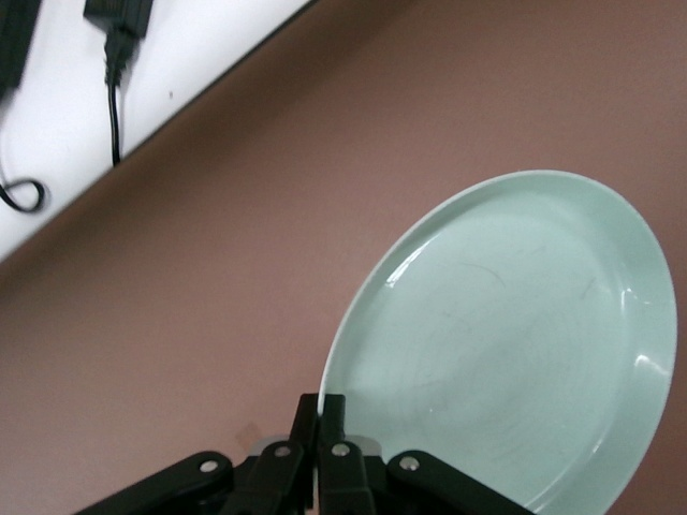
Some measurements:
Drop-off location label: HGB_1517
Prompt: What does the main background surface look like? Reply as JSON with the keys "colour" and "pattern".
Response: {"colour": "brown", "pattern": "plain"}

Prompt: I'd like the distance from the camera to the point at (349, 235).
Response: 33.9 centimeters

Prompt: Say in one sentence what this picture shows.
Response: A black robot gripper is pinching the edge of a shiny, pale green plate in front of a brown surface.

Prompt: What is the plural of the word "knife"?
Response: The plural of "knife" is "knives".

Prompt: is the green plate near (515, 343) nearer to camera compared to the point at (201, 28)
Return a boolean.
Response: true

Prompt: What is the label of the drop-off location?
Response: HGB_1517

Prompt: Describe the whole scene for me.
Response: A black gripper at the bottom of the view is holding a pale green plate by its rim. Behind it is a plain brown surface. In the top left corner there is a white surface with black cables and dark objects on it.

